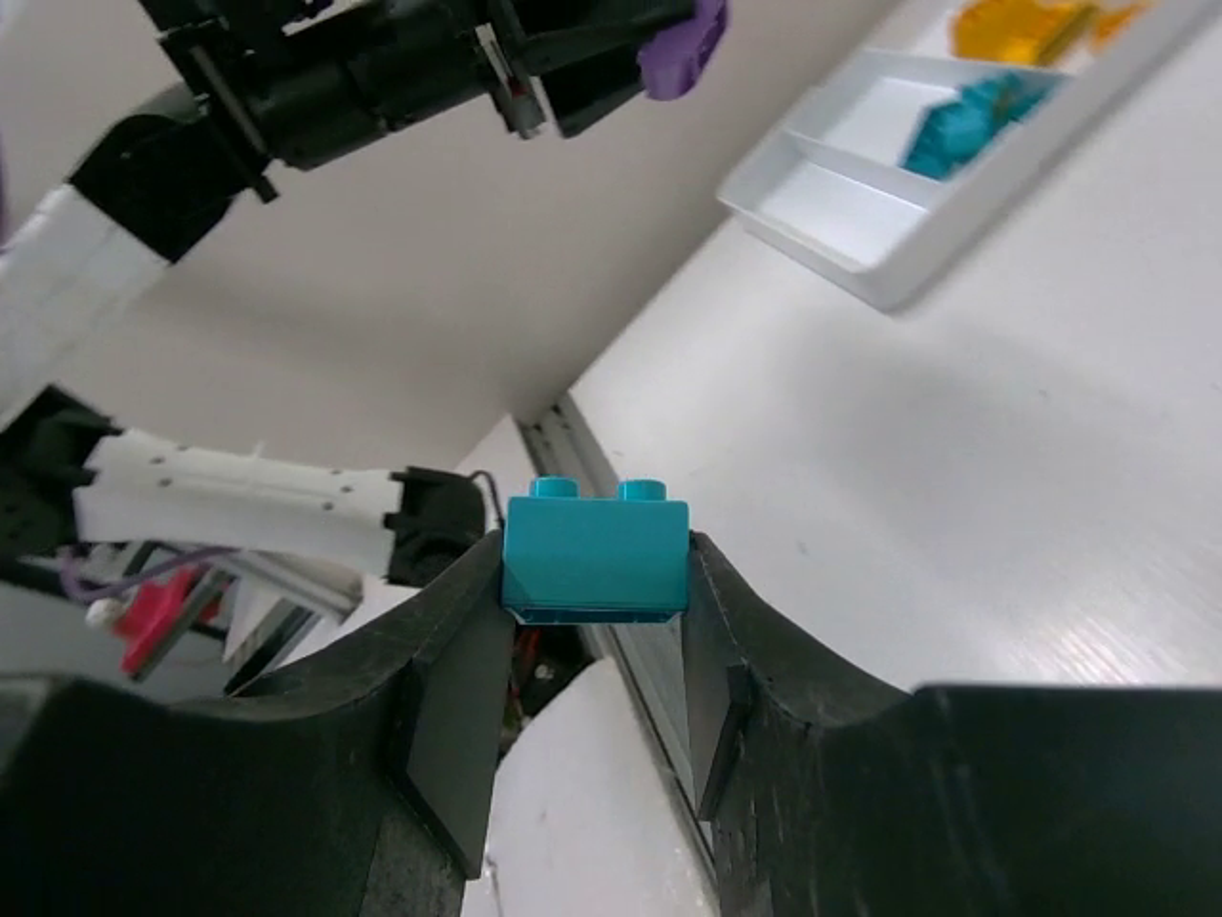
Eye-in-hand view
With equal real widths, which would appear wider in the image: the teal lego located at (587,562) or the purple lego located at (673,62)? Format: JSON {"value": "the teal lego"}
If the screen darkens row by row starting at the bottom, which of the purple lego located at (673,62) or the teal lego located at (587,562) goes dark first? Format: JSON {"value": "the teal lego"}
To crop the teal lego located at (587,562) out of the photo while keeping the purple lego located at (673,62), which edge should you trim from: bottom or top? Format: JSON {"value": "bottom"}
